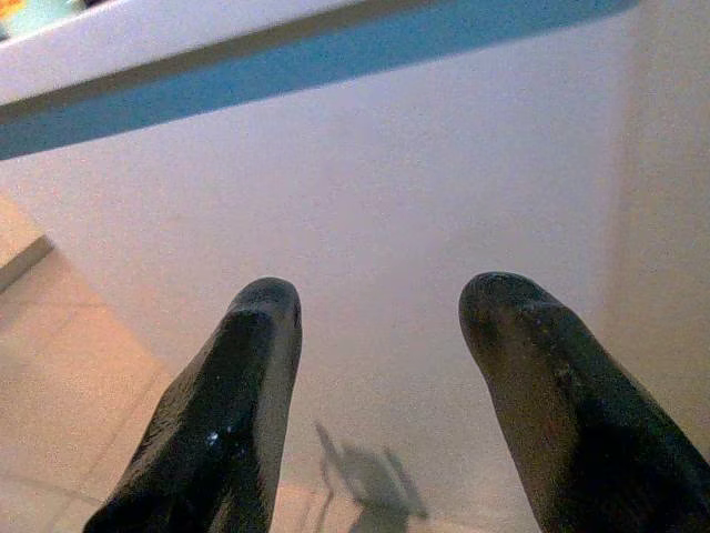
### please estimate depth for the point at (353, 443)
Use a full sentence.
The point at (353, 443) appears at a camera distance of 64.8 cm.

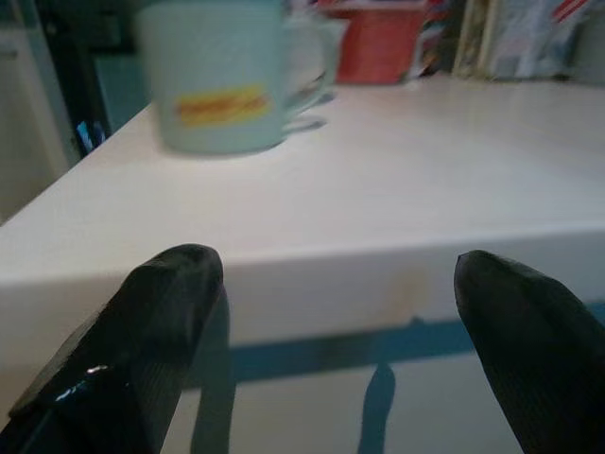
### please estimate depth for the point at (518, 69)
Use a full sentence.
The point at (518, 69) appears at a camera distance of 49.2 cm.

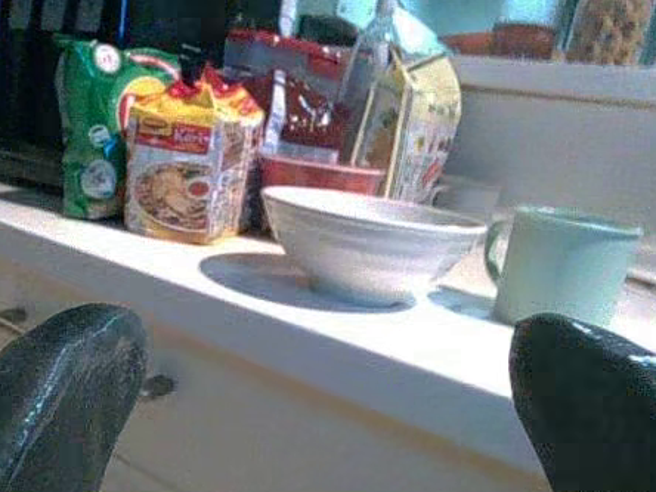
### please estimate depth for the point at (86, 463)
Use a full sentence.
The point at (86, 463) appears at a camera distance of 7.4 cm.

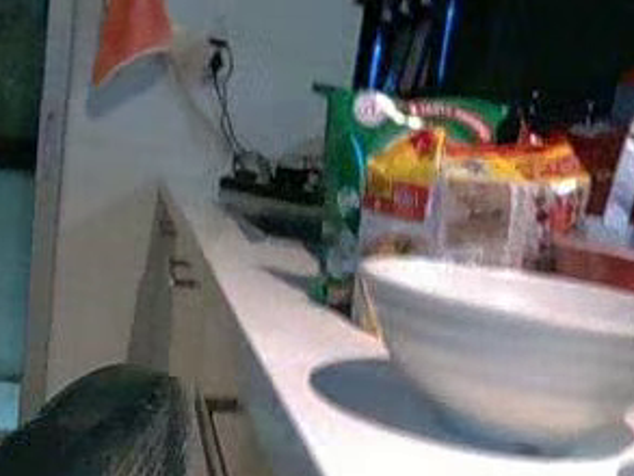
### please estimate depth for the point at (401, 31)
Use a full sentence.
The point at (401, 31) appears at a camera distance of 88.2 cm.

